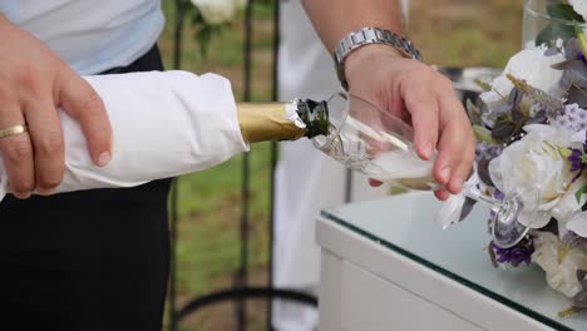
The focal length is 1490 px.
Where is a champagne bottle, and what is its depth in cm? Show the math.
Location: (282, 120)
Opposite edges: (238, 122), (327, 118)
Size in pixels = √((327 − 238)² + (122 − 118)²) = 89 px
Physical size ≈ 7.3 cm
Depth = focal length × physical size ÷ size in pixels = 1490 × 7.3 ÷ 89 = 122.2 cm
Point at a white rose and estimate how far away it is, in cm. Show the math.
Location: (537, 173)
Opposite edges: (526, 127), (547, 222)
Size in pixels = √((547 − 526)² + (222 − 127)²) = 97 px
Physical size ≈ 8.8 cm
Depth = focal length × physical size ÷ size in pixels = 1490 × 8.8 ÷ 97 = 135.2 cm
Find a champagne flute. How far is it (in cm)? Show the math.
Location: (403, 163)
Opposite edges: (330, 118), (528, 226)
Size in pixels = √((528 − 330)² + (226 − 118)²) = 226 px
Physical size ≈ 19.0 cm
Depth = focal length × physical size ÷ size in pixels = 1490 × 19.0 ÷ 226 = 125.3 cm
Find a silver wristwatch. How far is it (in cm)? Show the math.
Location: (366, 40)
Opposite edges: (334, 54), (409, 40)
Size in pixels = √((409 − 334)² + (54 − 40)²) = 76 px
Physical size ≈ 7.4 cm
Depth = focal length × physical size ÷ size in pixels = 1490 × 7.4 ÷ 76 = 145.1 cm
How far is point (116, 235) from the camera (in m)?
1.530
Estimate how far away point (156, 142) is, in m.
1.171
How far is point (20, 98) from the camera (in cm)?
115.5
